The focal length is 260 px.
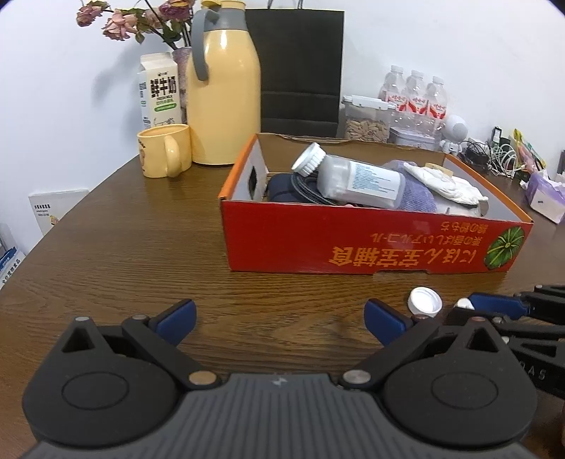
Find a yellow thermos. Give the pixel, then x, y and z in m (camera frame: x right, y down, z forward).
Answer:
(222, 95), at (-0.095, -0.230, 0.383)

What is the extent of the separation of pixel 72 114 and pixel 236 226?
853 millimetres

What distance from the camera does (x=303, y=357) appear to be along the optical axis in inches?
6.42

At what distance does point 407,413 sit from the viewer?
0.043 metres

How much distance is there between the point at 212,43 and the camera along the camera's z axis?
0.335m

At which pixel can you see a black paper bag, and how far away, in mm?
[300,67], 473 mm

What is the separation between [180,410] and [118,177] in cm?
49.6

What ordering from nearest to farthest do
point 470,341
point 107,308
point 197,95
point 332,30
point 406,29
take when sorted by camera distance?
point 470,341 < point 107,308 < point 197,95 < point 332,30 < point 406,29

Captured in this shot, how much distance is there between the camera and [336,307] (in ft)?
0.652

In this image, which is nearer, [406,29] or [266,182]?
[266,182]

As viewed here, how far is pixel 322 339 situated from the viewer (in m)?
0.175

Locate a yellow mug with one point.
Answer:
(164, 150)

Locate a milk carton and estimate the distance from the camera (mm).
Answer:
(159, 92), 439 mm

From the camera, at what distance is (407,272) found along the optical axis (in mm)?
230

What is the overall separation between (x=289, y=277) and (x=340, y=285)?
0.146 feet

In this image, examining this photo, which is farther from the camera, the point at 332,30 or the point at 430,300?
the point at 332,30

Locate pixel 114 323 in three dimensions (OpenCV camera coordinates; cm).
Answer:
(-13.4, 7.1, 17.3)

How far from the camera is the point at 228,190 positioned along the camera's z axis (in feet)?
0.656

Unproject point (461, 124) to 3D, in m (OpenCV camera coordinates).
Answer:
(0.496, -0.304, 0.550)

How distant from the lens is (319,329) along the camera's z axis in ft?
0.597

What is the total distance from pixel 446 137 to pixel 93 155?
1086 millimetres
